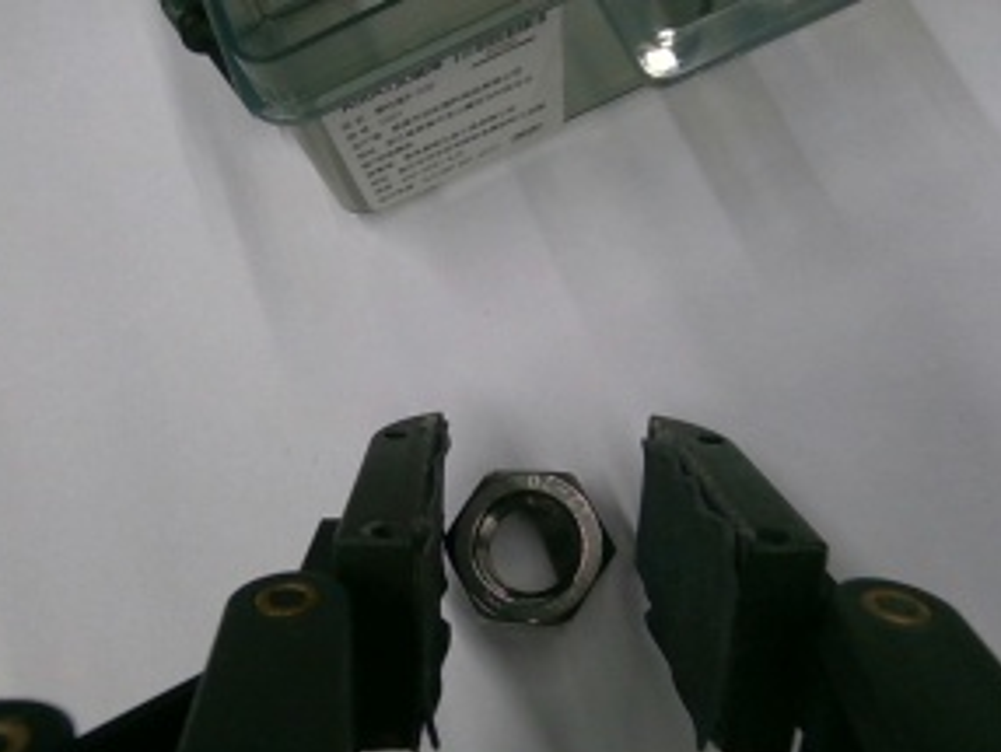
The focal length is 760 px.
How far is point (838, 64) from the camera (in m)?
0.127
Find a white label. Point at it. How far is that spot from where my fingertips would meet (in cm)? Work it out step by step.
Where the fingertips would meet: at (528, 463), depth: about 11.2 cm
White label: at (446, 117), depth: about 11.2 cm
Ahead = object depth - fingertip depth = 11.2 - 11.2 = 0.0 cm
Right of the fingertips: about -1.2 cm
Down from the fingertips: about -5.1 cm
Distance = sqrt(ahead^2 + right^2 + down^2) = sqrt(0.0^2 + (-1.2)^2 + (-5.1)^2) = 5.2 cm
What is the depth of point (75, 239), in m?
0.141
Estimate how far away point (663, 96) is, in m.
0.130
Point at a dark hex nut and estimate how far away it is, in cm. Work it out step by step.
Pixel: (544, 498)
Edges: (532, 473), (532, 624)
Size in pixels = 624 - 473 = 151 px
Physical size: about 2.1 cm
Depth = focal length * physical size / size in pixels = 760 * 2.1 / 151 = 10.6 cm
